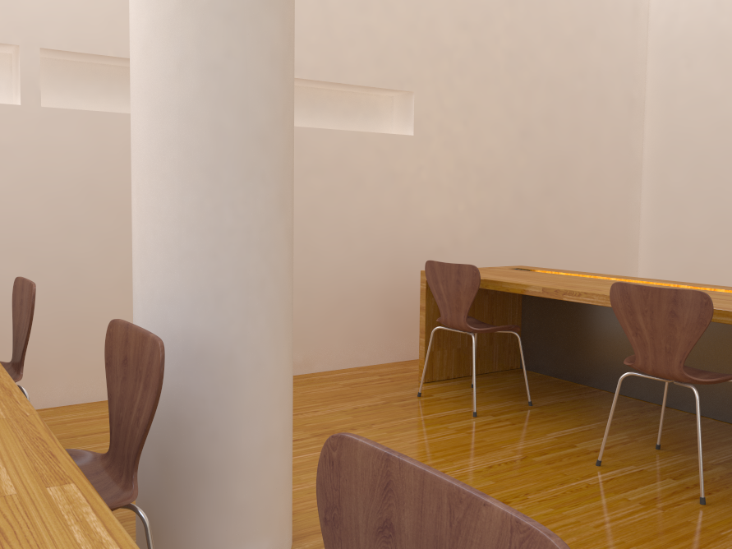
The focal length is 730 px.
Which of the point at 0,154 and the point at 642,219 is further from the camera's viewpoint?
the point at 642,219

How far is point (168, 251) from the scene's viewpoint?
1766 mm

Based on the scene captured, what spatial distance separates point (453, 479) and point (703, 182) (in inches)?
204

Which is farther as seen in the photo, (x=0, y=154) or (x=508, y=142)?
(x=508, y=142)

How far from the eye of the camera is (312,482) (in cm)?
252

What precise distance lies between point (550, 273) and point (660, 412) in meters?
0.92

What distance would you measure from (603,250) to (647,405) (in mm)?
2114

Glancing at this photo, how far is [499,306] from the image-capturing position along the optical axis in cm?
422

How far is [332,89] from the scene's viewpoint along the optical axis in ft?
14.2

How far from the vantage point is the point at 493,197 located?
15.8 ft

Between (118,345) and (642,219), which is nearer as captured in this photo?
(118,345)

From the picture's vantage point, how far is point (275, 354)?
188 centimetres

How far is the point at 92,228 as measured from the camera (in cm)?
340

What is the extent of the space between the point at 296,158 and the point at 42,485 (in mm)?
3210

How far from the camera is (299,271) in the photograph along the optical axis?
4049 millimetres

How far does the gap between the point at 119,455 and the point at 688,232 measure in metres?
4.86

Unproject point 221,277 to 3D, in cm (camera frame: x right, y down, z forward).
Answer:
(-35, 1, 177)

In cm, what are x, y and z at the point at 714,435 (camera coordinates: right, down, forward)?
(147, 68, 313)

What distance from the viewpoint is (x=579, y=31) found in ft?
16.9

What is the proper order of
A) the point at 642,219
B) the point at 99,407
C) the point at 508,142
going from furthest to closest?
1. the point at 642,219
2. the point at 508,142
3. the point at 99,407

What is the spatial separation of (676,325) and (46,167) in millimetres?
2695

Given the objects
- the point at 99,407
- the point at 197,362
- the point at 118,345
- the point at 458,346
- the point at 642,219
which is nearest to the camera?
the point at 118,345

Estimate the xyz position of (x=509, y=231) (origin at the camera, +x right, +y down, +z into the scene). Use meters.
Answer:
(0.97, -0.29, 4.94)
